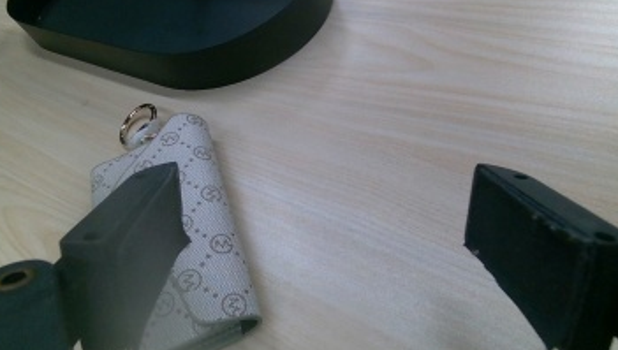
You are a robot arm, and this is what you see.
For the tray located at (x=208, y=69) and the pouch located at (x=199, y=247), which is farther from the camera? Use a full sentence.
Depth comparison of the tray located at (x=208, y=69) and the pouch located at (x=199, y=247): the farther is the tray.
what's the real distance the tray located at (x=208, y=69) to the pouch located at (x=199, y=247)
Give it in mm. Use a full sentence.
The distance from the tray located at (x=208, y=69) to the pouch located at (x=199, y=247) is 115 mm.
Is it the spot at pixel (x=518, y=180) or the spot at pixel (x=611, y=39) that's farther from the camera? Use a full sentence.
Of the spot at pixel (x=518, y=180) and the spot at pixel (x=611, y=39), the more remote from the camera is the spot at pixel (x=611, y=39).
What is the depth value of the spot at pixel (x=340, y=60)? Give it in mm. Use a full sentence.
From the lens, the spot at pixel (x=340, y=60) is about 218 mm away.
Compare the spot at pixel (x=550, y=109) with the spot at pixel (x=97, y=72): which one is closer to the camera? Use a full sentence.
In the depth comparison of the spot at pixel (x=550, y=109) and the spot at pixel (x=97, y=72), the closer one is the spot at pixel (x=550, y=109).
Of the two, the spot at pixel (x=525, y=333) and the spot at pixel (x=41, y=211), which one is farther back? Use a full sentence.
Looking at the spot at pixel (x=525, y=333) and the spot at pixel (x=41, y=211), the one further back is the spot at pixel (x=41, y=211).
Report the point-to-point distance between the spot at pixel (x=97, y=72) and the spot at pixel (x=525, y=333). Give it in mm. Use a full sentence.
The distance from the spot at pixel (x=97, y=72) to the spot at pixel (x=525, y=333) is 290 mm.
